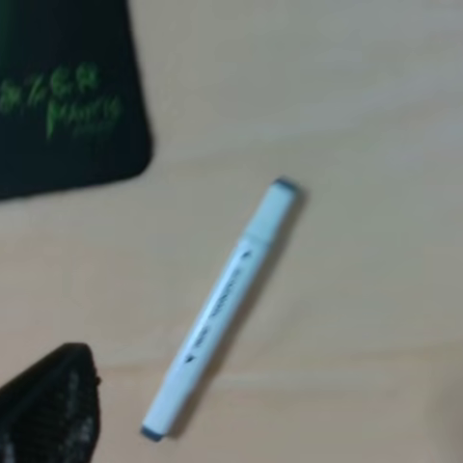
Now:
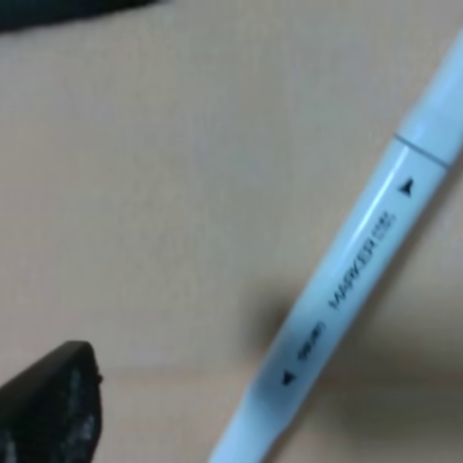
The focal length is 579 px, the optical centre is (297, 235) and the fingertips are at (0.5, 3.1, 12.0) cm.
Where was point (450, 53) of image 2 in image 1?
[264, 198]
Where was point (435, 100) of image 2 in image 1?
[259, 216]
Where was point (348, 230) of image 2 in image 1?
[220, 280]
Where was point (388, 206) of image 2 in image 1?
[239, 265]
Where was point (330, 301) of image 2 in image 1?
[213, 313]
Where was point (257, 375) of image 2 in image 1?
[174, 361]
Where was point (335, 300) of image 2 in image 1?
[215, 312]
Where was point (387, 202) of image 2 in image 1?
[238, 263]
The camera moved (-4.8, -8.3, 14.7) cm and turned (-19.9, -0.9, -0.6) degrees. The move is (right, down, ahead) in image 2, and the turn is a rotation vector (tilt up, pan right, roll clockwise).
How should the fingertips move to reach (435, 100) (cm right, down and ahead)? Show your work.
Same point in image 1: (259, 216)
Lens distortion: small
With the camera's turn undone = (259, 216) rotated by (19.9, 0.9, 0.6) degrees = (267, 3)
Disparity in x = 267 - 435 = -168 px
Pixels from centre = 267 - 297 = -30 px
Depth = (focal length × move right - pixels from centre × move ahead) / disparity = (579 × (-4.8) - (-30) × 14.7) / (-168) = (-2779.2 - (-441)) / (-168) = -2338.2 / (-168) = 13.9 cm
Right of the camera = (x - centre x) × depth / focal length = (435 - 297) × 13.9 / 579 = 3.3 cm
Down from the camera = (y - centre y) × depth / focal length = (100 - 235) × 13.9 / 579 = -3.2 cm
Offset = (right, down, depth) - fingertips = (3.3, -3.2, 13.9) - (0.5, 3.1, 12.0) = (2.8, -6.3, 1.9) cm
Would the fingertips close on that exact spot? no
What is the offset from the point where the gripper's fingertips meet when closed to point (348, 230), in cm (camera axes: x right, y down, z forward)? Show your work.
Same point in image 1: (220, 280)
Lens distortion: small
With the camera's turn undone = (220, 280) rotated by (19.9, 0.9, 0.6) degrees = (227, 74)
Disparity in y = 74 - 230 = -156 px
Pixels from centre = 74 - 235 = -161 px
Depth = (focal length × move down - pixels from centre × move ahead) / disparity = (579 × (-8.3) - (-161) × 14.7) / (-156) = (-4805.7 - (-2366.7)) / (-156) = -2439 / (-156) = 15.6 cm
Right of the camera = (x - centre x) × depth / focal length = (348 - 297) × 15.6 / 579 = 1.4 cm
Down from the camera = (y - centre y) × depth / focal length = (230 - 235) × 15.6 / 579 = -0.1 cm
Offset = (right, down, depth) - fingertips = (1.4, -0.1, 15.6) - (0.5, 3.1, 12.0) = (0.9, -3.2, 3.6) cm
Would the fingertips close on that exact spot? no
